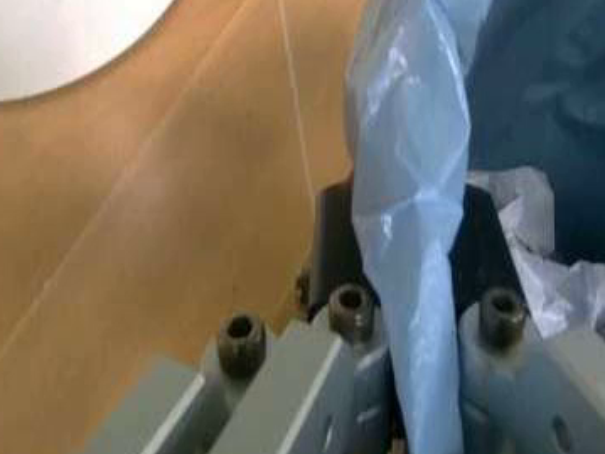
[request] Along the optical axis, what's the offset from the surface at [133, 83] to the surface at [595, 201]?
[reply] -22.1 cm
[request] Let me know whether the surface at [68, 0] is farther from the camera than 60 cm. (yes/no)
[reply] no
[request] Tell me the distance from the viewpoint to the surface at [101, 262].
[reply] 42.5 cm
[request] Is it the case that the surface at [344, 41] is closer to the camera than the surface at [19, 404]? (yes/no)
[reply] no
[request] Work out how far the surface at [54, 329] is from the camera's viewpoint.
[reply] 41.1 cm
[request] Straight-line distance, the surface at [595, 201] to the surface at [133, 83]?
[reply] 36.2 cm
